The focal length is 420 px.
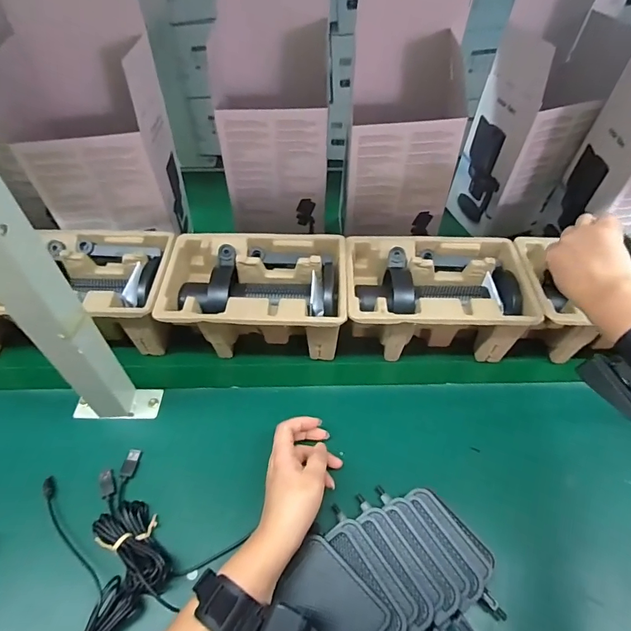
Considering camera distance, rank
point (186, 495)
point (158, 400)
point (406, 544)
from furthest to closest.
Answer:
point (158, 400), point (186, 495), point (406, 544)

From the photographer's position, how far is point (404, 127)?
522 millimetres

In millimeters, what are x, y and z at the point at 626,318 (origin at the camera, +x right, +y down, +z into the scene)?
(275, 2, 367)

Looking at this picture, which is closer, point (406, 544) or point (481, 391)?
point (406, 544)

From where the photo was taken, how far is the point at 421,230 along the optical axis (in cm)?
64.5

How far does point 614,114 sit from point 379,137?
30.8 centimetres

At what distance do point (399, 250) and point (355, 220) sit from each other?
0.108 metres

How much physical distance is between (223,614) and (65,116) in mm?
586

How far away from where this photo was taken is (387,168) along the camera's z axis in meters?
0.560

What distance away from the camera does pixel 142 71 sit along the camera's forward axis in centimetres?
48.8

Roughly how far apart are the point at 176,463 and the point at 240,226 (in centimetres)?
37.4

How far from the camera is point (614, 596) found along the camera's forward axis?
39.8 centimetres

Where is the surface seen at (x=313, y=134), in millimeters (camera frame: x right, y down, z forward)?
(-3, -246, 566)

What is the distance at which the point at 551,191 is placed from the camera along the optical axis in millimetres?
671

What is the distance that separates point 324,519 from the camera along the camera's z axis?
0.433 m

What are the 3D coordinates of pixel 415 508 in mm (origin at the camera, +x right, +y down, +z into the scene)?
(101, 195, 420)

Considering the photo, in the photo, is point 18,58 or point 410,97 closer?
point 18,58

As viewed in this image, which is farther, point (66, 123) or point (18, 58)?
point (66, 123)

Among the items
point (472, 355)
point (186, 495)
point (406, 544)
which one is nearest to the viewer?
point (406, 544)

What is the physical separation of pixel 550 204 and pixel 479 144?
0.156m

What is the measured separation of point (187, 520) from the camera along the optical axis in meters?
0.445

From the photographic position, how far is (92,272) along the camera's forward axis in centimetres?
54.9

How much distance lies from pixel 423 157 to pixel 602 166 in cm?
24.3
